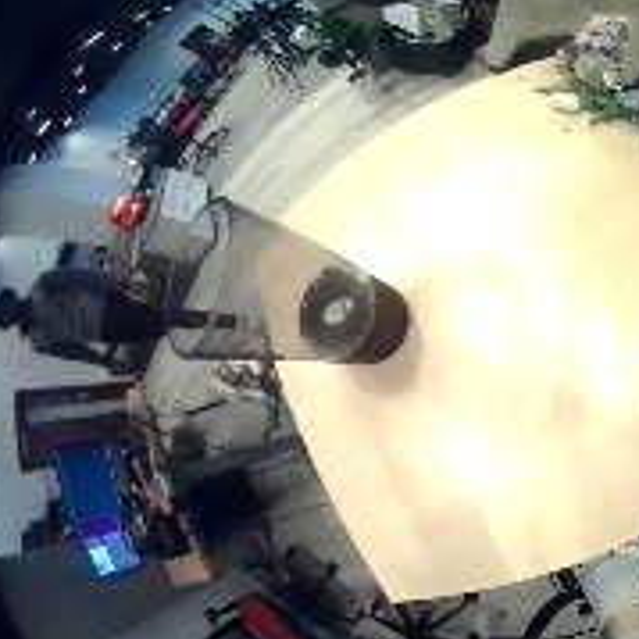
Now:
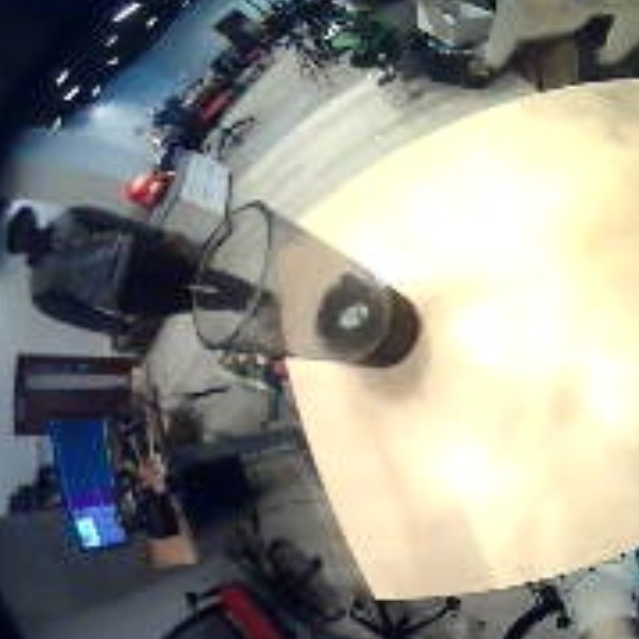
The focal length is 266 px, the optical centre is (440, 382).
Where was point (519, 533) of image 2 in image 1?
[531, 522]
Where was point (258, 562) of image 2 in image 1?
[275, 572]
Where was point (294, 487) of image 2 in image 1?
[303, 493]
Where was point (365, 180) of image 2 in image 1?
[342, 174]
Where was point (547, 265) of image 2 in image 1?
[537, 243]
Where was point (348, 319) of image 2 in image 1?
[332, 315]
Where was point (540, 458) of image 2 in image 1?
[547, 443]
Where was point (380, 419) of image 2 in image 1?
[378, 417]
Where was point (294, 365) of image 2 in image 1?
[284, 369]
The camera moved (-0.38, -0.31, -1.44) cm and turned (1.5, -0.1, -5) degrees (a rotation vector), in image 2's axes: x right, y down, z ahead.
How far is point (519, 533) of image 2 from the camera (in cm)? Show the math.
Match in image 1: (531, 522)
Lens distortion: too large to triangulate
Estimated depth ~ 33.9 cm
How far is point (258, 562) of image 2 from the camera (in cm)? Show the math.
Match in image 1: (275, 572)
Lens distortion: too large to triangulate
Estimated depth ~ 143.8 cm
